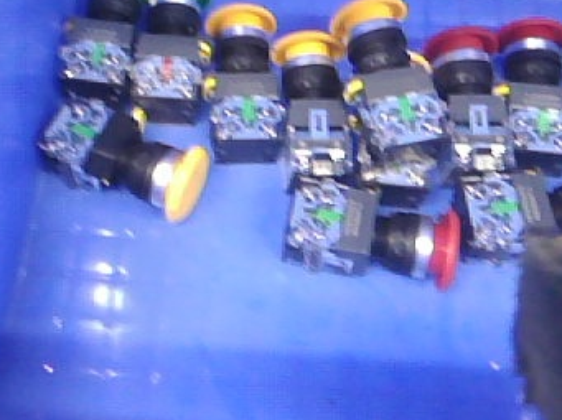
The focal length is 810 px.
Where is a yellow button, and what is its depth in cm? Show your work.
Position in the image: (188, 183)
Opposite edges: (172, 222), (201, 146)
Size in the image = √((201 − 172)² + (222 − 146)²) = 81 px
Physical size ≈ 3.8 cm
Depth = focal length × physical size ÷ size in the image = 810 × 3.8 ÷ 81 = 38.0 cm
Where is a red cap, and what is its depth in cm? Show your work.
Position in the image: (470, 37)
Opposite edges: (425, 45), (497, 38)
Size in the image = √((497 − 425)² + (45 − 38)²) = 72 px
Physical size ≈ 3.6 cm
Depth = focal length × physical size ÷ size in the image = 810 × 3.6 ÷ 72 = 40.5 cm
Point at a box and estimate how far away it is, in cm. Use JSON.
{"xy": [180, 378], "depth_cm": 35.7}
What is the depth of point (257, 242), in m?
0.39
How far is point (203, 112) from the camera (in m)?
0.42
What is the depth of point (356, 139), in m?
0.39
